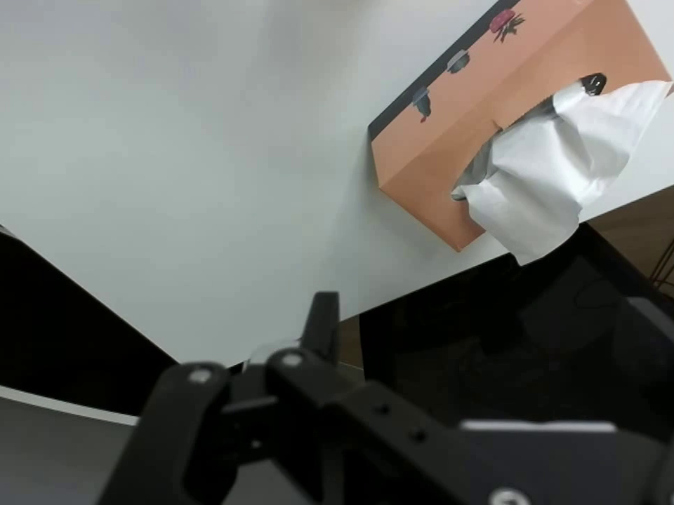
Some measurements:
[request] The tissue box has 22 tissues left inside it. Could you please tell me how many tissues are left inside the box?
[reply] 22 tissues
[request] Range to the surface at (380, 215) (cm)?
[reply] 62.8
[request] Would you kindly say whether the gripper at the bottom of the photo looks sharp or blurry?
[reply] Slightly blurry
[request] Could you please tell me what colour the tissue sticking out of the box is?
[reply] White
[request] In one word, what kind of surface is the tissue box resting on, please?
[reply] Table
